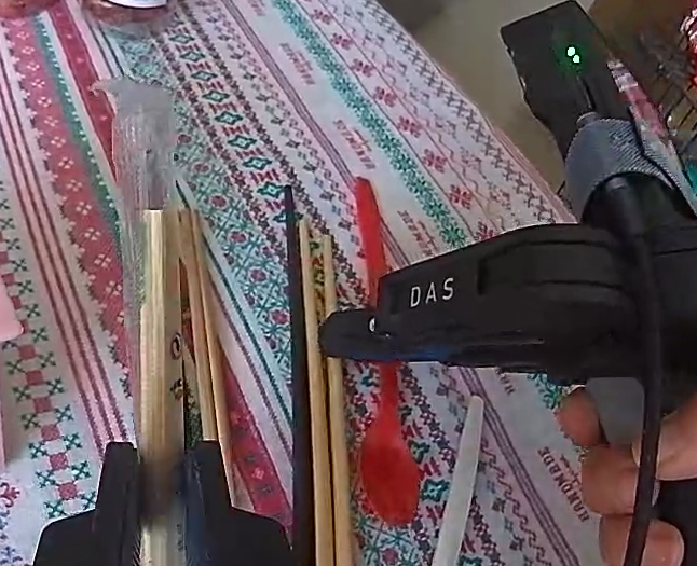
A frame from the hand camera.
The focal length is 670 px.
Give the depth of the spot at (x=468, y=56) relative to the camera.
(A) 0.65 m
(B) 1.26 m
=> (B)
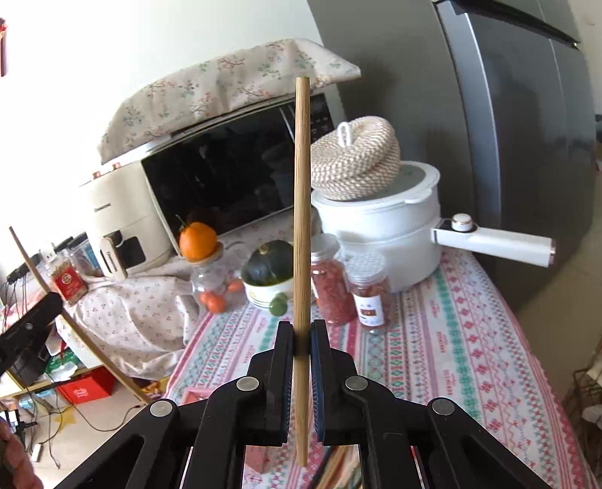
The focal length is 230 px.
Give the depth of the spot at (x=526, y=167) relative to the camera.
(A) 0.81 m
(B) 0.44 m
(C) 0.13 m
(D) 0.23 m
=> (B)
